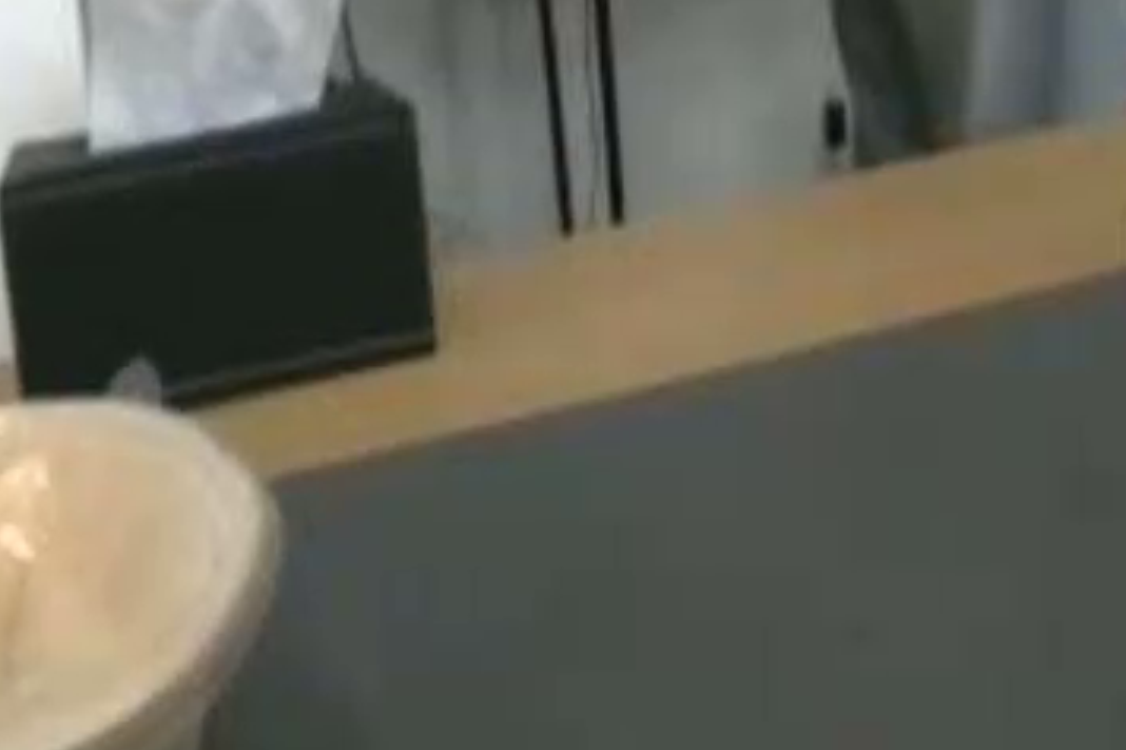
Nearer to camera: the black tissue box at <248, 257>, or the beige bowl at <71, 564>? In the depth comparison of the black tissue box at <248, 257> and the beige bowl at <71, 564>, the closer one is the beige bowl.
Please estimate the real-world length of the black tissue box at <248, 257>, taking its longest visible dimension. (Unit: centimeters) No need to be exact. The object referred to as the black tissue box at <248, 257> is roughly 20 centimeters long.
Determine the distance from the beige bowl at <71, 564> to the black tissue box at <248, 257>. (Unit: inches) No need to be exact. The distance separating the beige bowl at <71, 564> and the black tissue box at <248, 257> is roughly 11 inches.
